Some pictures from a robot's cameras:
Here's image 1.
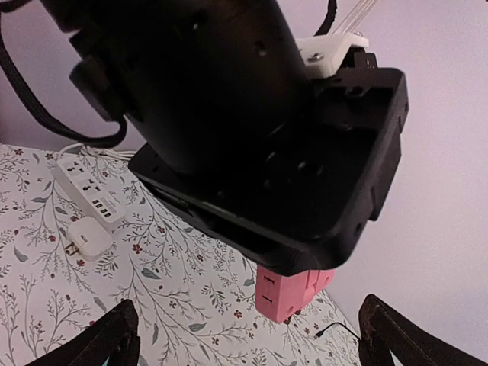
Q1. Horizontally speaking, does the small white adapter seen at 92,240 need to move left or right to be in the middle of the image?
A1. right

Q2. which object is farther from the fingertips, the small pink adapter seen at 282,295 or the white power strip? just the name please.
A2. white power strip

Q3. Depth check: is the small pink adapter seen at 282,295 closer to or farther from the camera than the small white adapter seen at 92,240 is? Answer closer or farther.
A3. closer

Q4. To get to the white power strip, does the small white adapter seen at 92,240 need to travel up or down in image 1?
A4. up

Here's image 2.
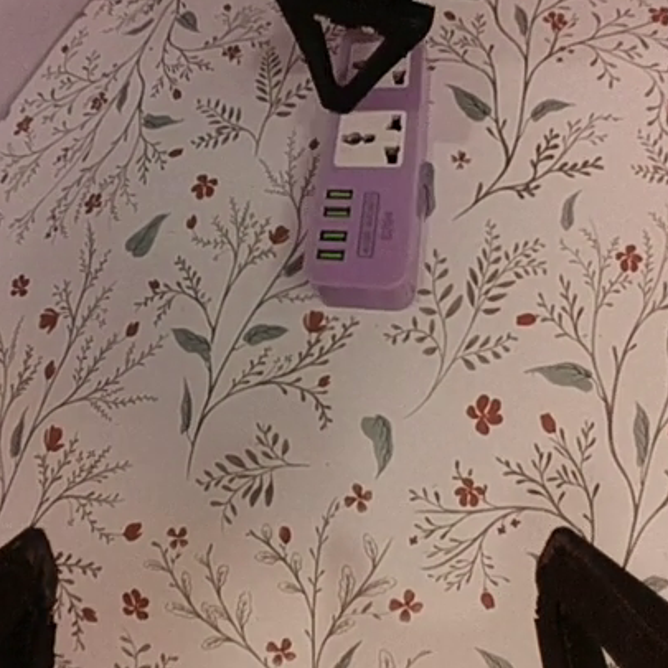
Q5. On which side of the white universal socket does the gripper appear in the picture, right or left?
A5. left

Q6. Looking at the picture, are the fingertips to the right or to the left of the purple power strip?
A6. left

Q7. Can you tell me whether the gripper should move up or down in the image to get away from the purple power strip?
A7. down

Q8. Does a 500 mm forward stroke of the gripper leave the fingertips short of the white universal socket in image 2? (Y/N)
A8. N

